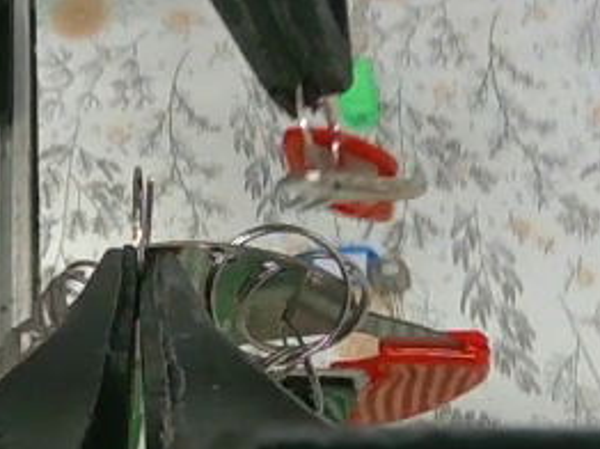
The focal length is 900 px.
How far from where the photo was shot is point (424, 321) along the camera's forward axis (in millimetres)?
513

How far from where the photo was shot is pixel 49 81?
554 mm

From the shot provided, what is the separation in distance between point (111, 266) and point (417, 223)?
1.360ft

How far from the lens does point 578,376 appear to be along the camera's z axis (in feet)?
1.669

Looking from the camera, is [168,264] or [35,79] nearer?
[168,264]

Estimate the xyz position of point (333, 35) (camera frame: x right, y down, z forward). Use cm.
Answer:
(0.5, -3.2, 15.4)

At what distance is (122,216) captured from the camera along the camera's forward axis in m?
0.522

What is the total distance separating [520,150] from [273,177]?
148mm

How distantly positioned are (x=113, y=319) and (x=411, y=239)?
432 millimetres

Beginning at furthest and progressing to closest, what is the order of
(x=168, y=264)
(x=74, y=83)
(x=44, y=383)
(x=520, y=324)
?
(x=74, y=83) > (x=520, y=324) > (x=168, y=264) > (x=44, y=383)

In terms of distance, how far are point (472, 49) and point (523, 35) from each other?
0.034 meters

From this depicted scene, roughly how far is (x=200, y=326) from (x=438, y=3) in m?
0.524

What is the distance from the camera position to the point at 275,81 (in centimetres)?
15.1

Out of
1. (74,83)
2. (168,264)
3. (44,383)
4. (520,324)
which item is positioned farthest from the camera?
(74,83)

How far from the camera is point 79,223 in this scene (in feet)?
1.700

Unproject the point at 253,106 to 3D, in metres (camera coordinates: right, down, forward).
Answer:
(-0.030, -0.073, 0.557)

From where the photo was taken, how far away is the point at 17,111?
1.787ft

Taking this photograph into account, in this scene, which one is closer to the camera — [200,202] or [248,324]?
[248,324]

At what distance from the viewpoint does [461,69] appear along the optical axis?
1.898 ft

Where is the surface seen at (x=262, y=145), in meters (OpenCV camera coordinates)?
(-0.024, -0.048, 0.547)

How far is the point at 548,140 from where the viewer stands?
0.564 metres

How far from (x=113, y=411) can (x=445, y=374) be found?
0.101 m
